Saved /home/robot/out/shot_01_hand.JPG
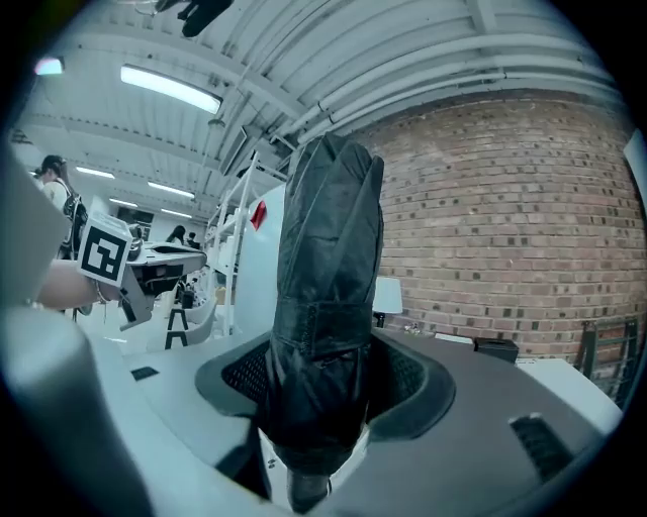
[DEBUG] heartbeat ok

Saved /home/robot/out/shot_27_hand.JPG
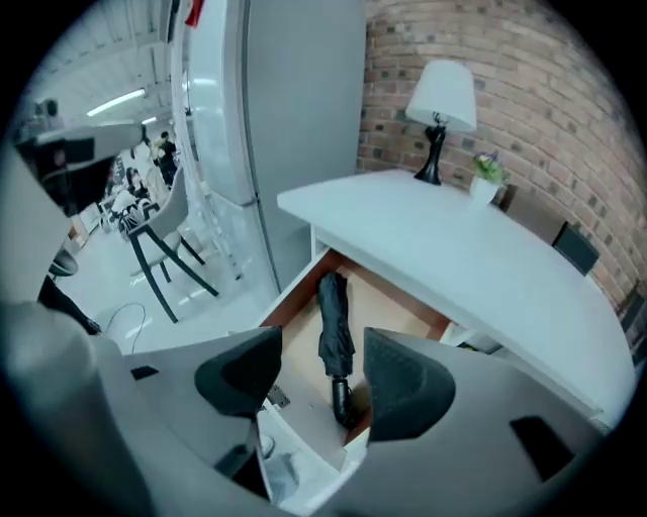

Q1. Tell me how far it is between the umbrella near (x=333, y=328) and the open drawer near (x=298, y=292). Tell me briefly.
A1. Around 0.110 meters, point to point.

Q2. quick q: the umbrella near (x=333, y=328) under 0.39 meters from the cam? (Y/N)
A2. Y

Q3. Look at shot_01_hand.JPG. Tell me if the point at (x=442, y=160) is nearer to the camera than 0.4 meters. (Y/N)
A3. N

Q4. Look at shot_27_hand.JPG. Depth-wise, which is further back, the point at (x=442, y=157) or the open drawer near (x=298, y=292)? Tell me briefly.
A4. The point at (x=442, y=157) is further away.

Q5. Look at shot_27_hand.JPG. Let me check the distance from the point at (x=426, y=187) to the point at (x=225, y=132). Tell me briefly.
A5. About 0.523 meters, straight-line.

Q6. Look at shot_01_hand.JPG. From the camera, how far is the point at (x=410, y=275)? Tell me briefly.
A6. Close to 0.803 meters.

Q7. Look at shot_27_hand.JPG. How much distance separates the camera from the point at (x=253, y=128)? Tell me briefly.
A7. It's 0.277 meters away.

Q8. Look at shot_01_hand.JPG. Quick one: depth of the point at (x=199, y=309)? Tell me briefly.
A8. I'd estimate 1.002 meters.

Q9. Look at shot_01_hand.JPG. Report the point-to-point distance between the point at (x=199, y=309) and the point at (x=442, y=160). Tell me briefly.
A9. Somewhere around 2.060 meters.

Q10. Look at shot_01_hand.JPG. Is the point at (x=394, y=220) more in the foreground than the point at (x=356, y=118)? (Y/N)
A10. Y

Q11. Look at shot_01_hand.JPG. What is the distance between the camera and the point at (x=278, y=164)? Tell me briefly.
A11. Roughly 1.886 meters from the viewpoint.

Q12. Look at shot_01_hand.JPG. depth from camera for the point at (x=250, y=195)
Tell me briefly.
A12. 1.187 meters, roughly.

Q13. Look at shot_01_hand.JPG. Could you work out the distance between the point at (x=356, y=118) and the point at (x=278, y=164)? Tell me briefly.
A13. Approximately 1.230 meters.

